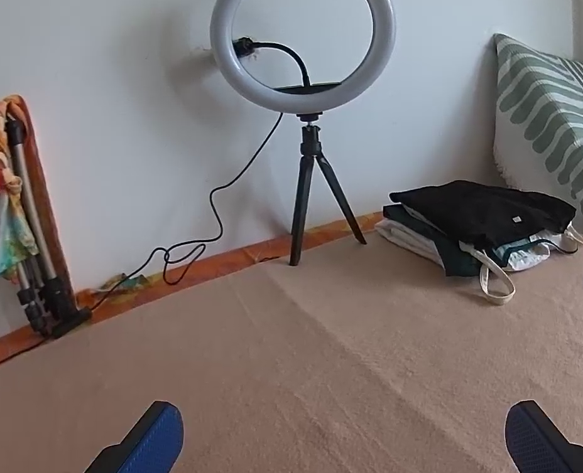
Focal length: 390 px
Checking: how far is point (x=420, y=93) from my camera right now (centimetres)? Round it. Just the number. 73
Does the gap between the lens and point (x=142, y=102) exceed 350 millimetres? Yes.
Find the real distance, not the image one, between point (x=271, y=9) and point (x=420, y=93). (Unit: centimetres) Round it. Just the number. 36
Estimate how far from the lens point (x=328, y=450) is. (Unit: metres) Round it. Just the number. 0.26
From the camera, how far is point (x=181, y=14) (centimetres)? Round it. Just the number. 49
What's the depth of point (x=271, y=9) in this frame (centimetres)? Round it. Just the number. 54
